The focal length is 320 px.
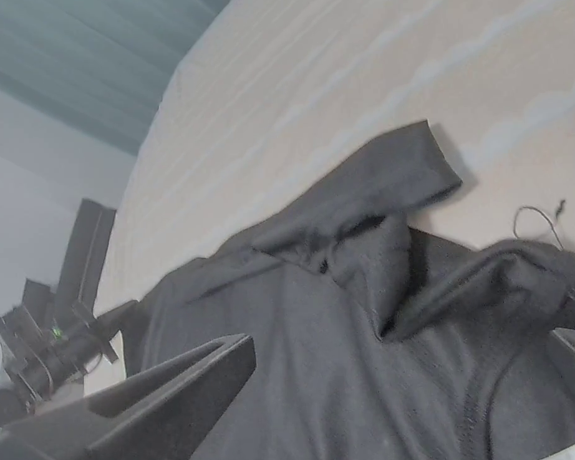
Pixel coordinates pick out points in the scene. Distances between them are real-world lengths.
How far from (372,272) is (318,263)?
0.07m

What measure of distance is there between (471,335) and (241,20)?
34.18 inches

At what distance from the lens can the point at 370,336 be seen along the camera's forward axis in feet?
0.56

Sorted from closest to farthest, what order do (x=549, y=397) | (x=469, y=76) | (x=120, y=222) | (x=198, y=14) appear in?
(x=549, y=397) → (x=469, y=76) → (x=120, y=222) → (x=198, y=14)

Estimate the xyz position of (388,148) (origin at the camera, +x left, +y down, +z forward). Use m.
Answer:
(-0.056, -0.046, 0.173)

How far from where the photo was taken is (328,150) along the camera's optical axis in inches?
9.93

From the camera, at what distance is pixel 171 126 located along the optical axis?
0.87 m

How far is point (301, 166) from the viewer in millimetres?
278

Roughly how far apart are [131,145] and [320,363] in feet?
8.85

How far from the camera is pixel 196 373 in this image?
3.11 inches

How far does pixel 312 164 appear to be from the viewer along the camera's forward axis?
266mm

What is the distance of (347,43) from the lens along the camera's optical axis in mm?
285

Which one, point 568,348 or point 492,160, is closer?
point 568,348

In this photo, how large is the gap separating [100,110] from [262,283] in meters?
2.44

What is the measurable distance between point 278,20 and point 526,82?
482 millimetres

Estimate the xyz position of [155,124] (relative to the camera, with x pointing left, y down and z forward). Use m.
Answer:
(0.505, -0.370, 1.179)

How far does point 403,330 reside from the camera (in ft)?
0.43

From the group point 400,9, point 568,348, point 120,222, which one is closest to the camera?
point 568,348

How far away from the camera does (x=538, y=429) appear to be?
0.09m

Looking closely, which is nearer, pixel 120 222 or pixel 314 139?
pixel 314 139

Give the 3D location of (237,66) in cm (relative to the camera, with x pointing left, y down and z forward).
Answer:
(10.6, -29.5, 56.7)

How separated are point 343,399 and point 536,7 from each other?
0.27 m

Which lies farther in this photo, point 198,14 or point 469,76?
point 198,14
